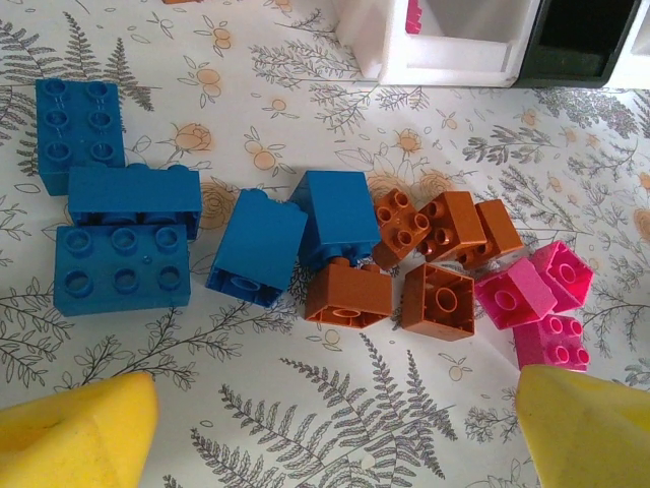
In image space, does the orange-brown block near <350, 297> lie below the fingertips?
No.
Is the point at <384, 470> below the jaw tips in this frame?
Yes.
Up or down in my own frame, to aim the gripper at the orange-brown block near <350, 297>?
For pointing at the orange-brown block near <350, 297>, the required vertical shift in the gripper frame is down.
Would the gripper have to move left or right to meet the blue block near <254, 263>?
I'd say left.
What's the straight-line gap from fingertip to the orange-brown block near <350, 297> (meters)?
The fingertips are 0.080 meters from the orange-brown block near <350, 297>.
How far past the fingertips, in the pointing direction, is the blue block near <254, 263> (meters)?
It's 0.073 meters.
